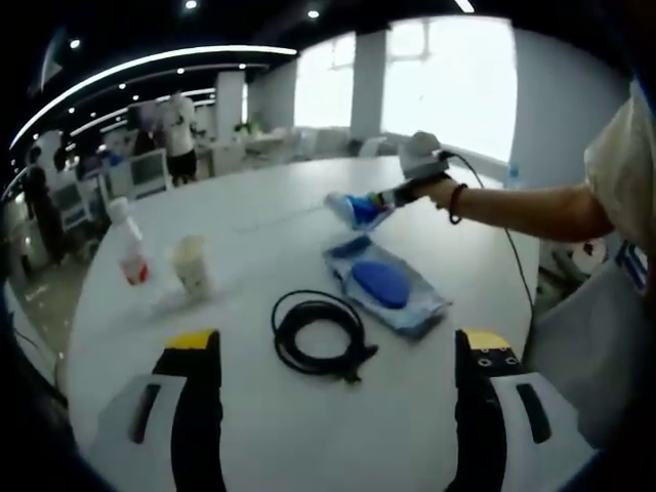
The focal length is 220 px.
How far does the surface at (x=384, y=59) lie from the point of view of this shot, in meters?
About 2.117 meters
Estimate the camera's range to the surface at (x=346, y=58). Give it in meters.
About 2.604 meters
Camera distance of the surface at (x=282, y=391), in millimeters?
About 179 millimeters
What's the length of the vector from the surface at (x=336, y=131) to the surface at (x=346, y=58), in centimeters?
About 166.3 centimeters
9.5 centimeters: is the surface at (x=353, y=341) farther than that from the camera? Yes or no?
Yes
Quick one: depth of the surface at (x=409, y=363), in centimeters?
About 21.4 centimeters
